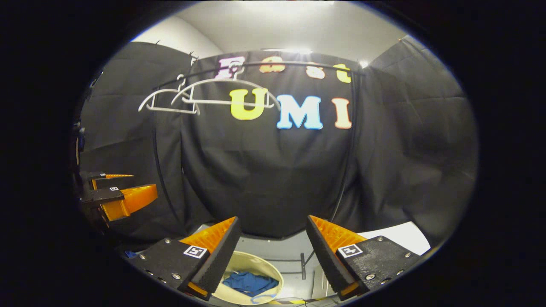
<question>What's the distance to point (247, 204) from the camera position? (Unit: centimetres) Reply in plain English.</question>
<answer>The camera is 104.6 centimeters from point (247, 204).</answer>
<question>I'm wondering how far point (374, 85) is from point (247, 204). (Unit: centimetres) Reply in plain English.</question>
<answer>My estimate is 158.4 centimeters.</answer>
<question>How far is point (278, 208) from where the picture was taken? (Unit: centimetres) Reply in plain English.</question>
<answer>The depth is 106.5 centimeters.</answer>
<question>So how far away from us is point (235, 104) in this picture? (Unit: centimetres) Reply in plain English.</question>
<answer>It's 97.5 centimeters away.</answer>
<question>Point (189, 138) is how far from the camera? (Unit: centimetres) Reply in plain English.</question>
<answer>About 98.5 centimeters.</answer>
<question>How far into the scene is point (345, 114), counting from the camera? (Unit: centimetres) Reply in plain English.</question>
<answer>Somewhere near 98.3 centimeters.</answer>
<question>what is distance of point (374, 85) to the camera
(Unit: centimetres) Reply in plain English.</question>
<answer>About 75.5 centimeters from the camera.</answer>
<question>distance camera point (226, 189)
(Unit: centimetres) Reply in plain English.</question>
<answer>Its depth is about 102.9 centimeters.</answer>
